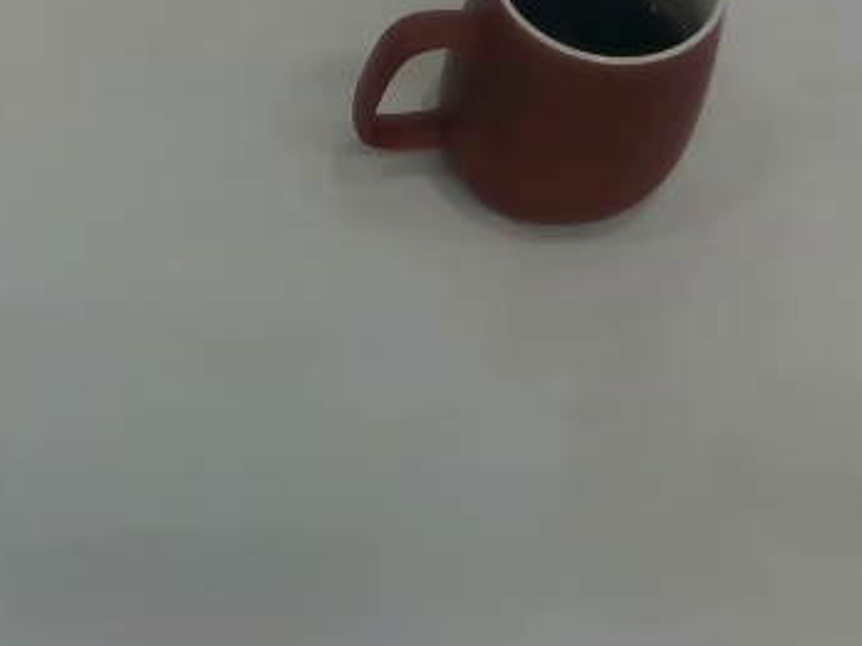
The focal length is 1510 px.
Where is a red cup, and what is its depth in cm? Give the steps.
Position in the image: (570, 63)
Endpoints: (466, 0), (696, 121)
Span in the image = sqrt((696 - 466)^2 + (121 - 0)^2) = 260 px
True span ≈ 9.1 cm
Distance from the camera = focal length * true span / span in the image = 1510 * 9.1 / 260 = 52.9 cm
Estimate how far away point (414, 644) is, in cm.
50.2
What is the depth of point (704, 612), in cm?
50.6
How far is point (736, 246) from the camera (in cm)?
57.0
